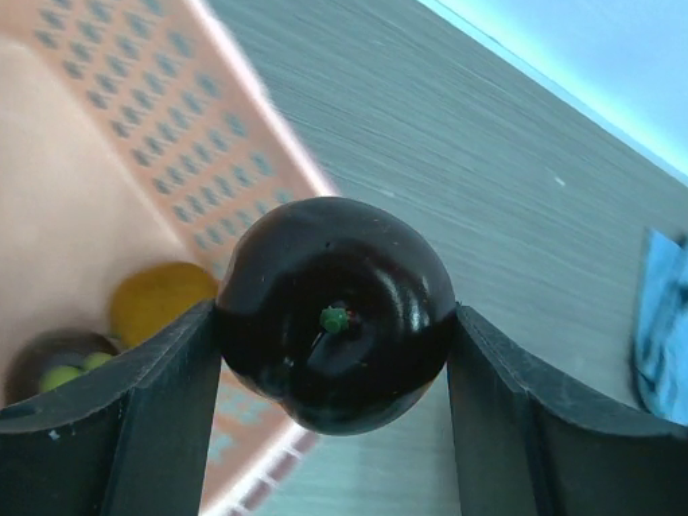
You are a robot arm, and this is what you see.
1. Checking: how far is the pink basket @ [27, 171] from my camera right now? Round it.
Close to 33 cm.
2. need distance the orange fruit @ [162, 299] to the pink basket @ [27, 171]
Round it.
Around 12 cm.
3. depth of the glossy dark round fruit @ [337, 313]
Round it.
The camera is 12 cm from the glossy dark round fruit @ [337, 313].
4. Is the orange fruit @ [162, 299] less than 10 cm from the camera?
Nope.
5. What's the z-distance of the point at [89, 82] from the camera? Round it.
Looks like 32 cm.
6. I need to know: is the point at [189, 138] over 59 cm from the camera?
Nope.
